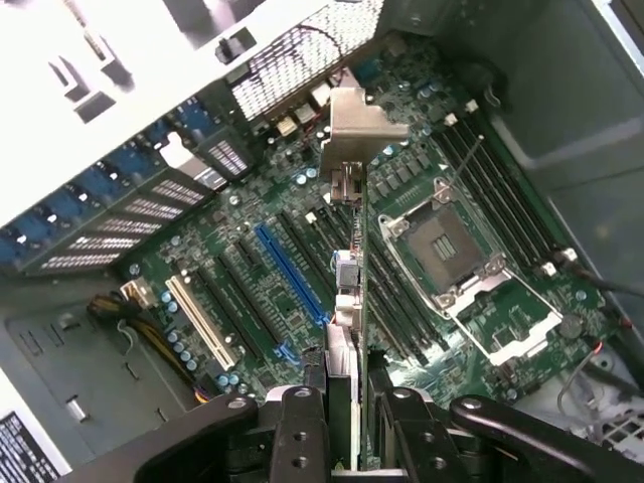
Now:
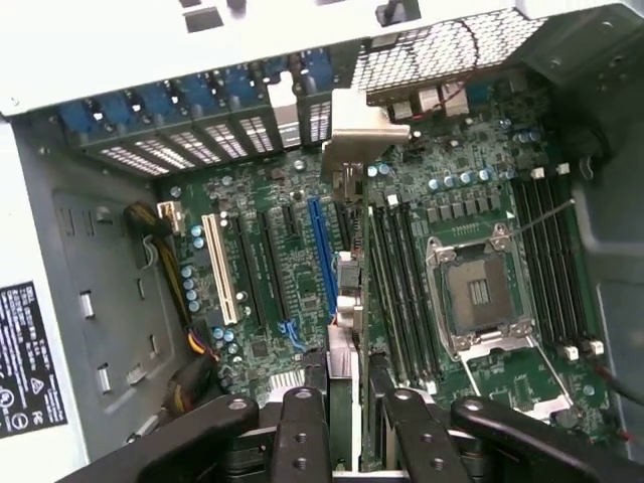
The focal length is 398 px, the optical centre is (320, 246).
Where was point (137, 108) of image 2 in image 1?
[53, 218]
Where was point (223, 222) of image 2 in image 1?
[187, 279]
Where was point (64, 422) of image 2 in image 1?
out of view
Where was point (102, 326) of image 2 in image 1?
[100, 422]
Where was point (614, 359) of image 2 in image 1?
[591, 259]
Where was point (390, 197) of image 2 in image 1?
[327, 195]
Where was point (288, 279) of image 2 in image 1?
[266, 306]
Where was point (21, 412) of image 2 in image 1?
out of view
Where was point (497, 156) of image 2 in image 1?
[410, 118]
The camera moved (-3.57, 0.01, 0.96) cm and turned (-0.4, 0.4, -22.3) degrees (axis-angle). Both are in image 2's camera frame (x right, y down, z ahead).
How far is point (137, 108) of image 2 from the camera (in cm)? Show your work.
In image 1: (53, 218)
Lens distortion: small
Corrected for the turn = (53, 218) rotated by (0.4, -0.4, 22.3) degrees = (80, 115)
Disparity in x = 80 - 137 = -57 px
Pixels from centre = 80 - 320 = -240 px
Depth = (focal length * move right - pixels from centre * move ahead) / disparity = (398 * (-3.57) - (-240) * 0.96) / (-57) = (-1420.86 - (-230.4)) / (-57) = -1190.46 / (-57) = 20.9 cm
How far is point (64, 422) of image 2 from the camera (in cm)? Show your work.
In image 1: out of view, so can't triangulate
Depth by eye: about 17.2 cm
